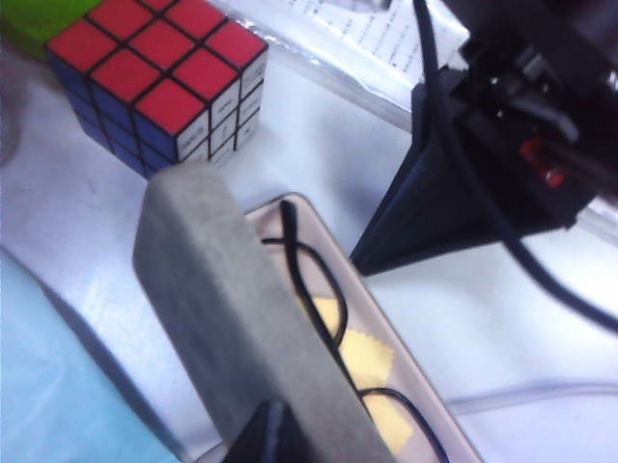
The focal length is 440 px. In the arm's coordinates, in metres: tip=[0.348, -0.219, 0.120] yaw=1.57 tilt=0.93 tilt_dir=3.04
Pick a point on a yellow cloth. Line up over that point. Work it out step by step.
Yellow cloth: pixel (362, 360)
Where the gripper would land: (274, 408)
Gap right in the image ≈ 0.044 m
Gap up in the image ≈ 0.023 m
Image right, in the arm's axes = (cos(yaw), sin(yaw)) = (cos(1.57), sin(1.57)) = (0.001, 1.000)
Image up, in the arm's axes = (-sin(yaw), cos(yaw)) = (-1.000, 0.001)
Move = gap right × image right + gap up × image up = 0.044 × (0.001, 1.000) + 0.023 × (-1.000, 0.001) = (-0.023, 0.044) m
Target = tip + move = (0.348, -0.219) + (-0.023, 0.044) = (0.325, -0.175) m
Distance to move = √((-0.023)² + 0.044²) = 0.050 m
Lined up before moving (within 0.02 m)? 0.050 ≥ 0.02, so no
